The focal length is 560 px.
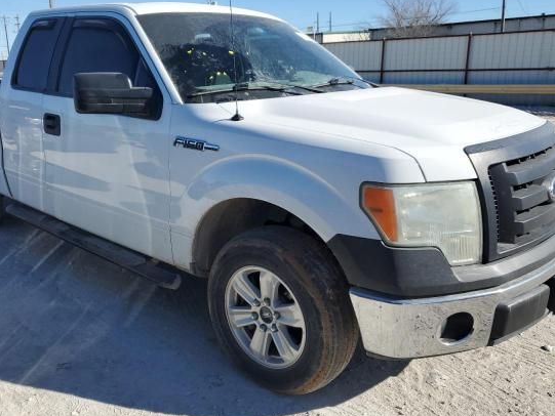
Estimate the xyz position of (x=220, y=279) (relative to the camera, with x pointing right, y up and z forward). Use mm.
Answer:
(-307, -380, 2997)

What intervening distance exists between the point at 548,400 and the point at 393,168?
5.02 feet

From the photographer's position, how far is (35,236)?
212 inches

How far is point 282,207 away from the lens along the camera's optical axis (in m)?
2.61

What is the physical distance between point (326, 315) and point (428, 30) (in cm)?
4645

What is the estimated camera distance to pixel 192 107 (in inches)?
120

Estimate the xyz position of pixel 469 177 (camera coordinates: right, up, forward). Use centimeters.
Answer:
(81, 13, 239)

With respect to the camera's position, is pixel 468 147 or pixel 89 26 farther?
pixel 89 26

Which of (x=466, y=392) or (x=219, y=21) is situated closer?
(x=466, y=392)

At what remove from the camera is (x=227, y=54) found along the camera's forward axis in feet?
11.4

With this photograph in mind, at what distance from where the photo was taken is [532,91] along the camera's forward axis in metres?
18.9

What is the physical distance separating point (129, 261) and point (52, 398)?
3.07ft

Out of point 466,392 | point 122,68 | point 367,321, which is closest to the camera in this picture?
point 367,321

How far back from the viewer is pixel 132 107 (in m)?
3.12

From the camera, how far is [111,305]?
3.92m

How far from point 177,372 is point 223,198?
3.42 ft

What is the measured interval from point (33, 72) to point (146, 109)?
1.67m

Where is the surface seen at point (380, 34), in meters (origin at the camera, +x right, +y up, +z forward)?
(8.23, 13.96, 45.12)

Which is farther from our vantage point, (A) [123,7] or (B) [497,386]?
(A) [123,7]

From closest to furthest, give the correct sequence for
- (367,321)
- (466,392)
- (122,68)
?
(367,321) < (466,392) < (122,68)

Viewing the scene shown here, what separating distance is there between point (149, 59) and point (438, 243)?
197 cm

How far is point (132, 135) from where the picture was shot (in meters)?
3.28

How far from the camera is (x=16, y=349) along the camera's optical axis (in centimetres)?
333
